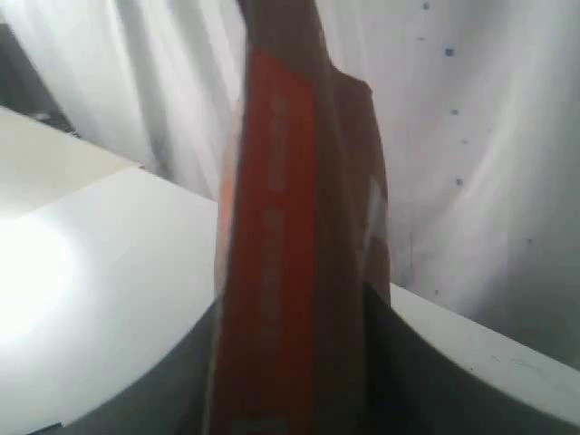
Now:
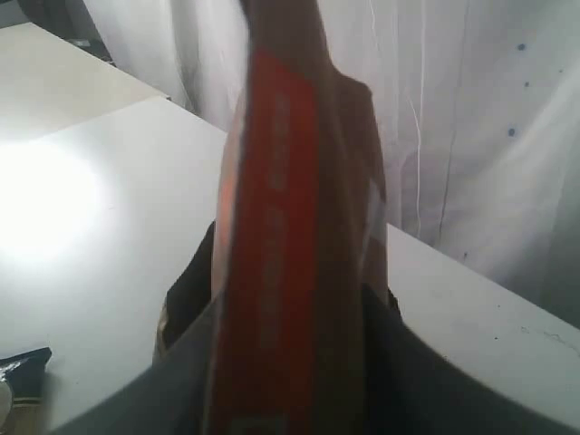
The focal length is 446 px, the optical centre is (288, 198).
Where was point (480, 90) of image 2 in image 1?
[428, 148]
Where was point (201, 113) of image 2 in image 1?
[172, 177]
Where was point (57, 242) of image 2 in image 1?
[46, 324]
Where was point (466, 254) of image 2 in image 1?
[437, 291]
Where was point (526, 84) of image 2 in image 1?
[464, 142]
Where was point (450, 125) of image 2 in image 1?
[407, 178]
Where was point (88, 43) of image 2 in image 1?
[48, 116]
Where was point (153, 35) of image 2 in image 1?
[119, 108]
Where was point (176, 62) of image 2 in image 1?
[143, 132]
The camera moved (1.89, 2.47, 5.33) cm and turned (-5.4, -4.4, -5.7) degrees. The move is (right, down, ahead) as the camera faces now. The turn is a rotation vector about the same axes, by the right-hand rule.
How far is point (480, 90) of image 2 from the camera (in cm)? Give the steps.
In image 1: (428, 148)
Lens distortion: small
Without the rotation = (428, 148) rotated by (5.4, 4.4, 5.7) degrees = (476, 119)
Disparity in y = 119 - 90 = 29 px
Pixels from centre = 119 - 198 = -79 px
Depth = (focal length * move down - pixels from centre * move ahead) / disparity = (446 * 2.47 - (-79) * 5.33) / 29 = (1101.62 - (-421.07)) / 29 = 1522.69 / 29 = 52.5 cm
